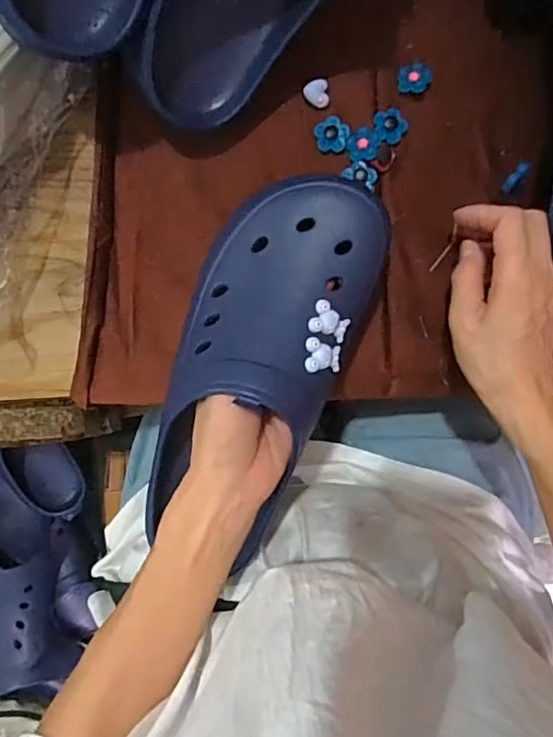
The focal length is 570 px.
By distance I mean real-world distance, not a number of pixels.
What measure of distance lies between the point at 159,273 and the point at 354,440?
251 mm

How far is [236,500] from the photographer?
1.093ft

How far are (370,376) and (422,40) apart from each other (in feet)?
0.842

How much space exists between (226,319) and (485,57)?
292 mm

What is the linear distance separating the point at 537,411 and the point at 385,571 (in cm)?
16.4

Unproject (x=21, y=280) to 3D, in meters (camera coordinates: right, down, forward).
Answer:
(-0.187, -0.064, 0.414)

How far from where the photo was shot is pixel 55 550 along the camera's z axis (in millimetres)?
808

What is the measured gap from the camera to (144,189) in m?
0.420

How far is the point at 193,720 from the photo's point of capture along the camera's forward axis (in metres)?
0.244

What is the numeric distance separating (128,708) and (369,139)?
0.404 metres

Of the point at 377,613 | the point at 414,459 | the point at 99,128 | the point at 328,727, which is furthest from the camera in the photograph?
the point at 414,459

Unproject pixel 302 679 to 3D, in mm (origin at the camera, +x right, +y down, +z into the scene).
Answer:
(12, 138, 251)

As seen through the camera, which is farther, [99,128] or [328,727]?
[99,128]

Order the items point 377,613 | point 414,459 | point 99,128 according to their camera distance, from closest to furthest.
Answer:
point 377,613 → point 99,128 → point 414,459

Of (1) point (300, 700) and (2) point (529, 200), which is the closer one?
(1) point (300, 700)

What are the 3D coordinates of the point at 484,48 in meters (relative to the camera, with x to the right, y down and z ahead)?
(0.158, -0.244, 0.431)

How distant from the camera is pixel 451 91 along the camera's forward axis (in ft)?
1.406

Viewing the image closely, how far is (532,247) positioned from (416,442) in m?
0.235

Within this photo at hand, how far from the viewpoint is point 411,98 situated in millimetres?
424

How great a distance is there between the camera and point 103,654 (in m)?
0.332

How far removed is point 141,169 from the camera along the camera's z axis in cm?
41.9

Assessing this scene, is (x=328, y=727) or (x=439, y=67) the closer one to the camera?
(x=328, y=727)

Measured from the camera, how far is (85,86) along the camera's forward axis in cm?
41.3
